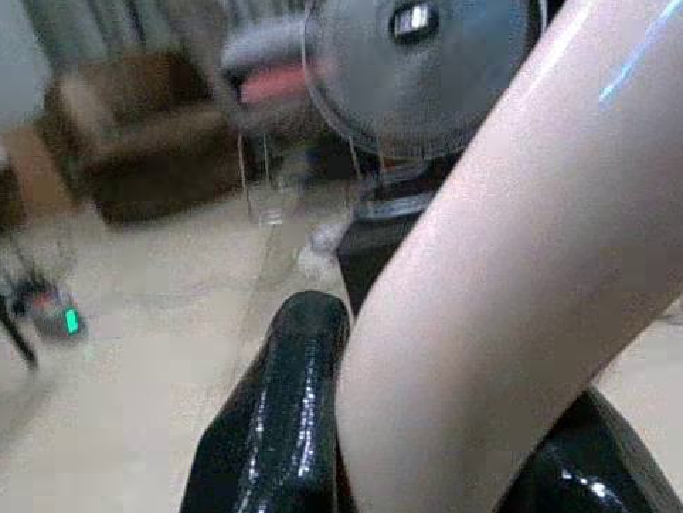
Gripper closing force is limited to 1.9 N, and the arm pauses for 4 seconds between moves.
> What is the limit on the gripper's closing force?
The gripper's closing force is limited to 1.9 N.
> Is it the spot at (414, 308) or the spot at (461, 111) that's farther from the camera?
the spot at (461, 111)
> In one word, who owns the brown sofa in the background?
Unknown
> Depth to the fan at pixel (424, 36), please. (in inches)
36.8 inches
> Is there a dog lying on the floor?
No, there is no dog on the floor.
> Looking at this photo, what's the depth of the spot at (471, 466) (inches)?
2.4 inches
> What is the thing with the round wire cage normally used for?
It is normally used to blow air and keep people cool.
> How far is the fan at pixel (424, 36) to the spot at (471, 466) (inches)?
37.9 inches
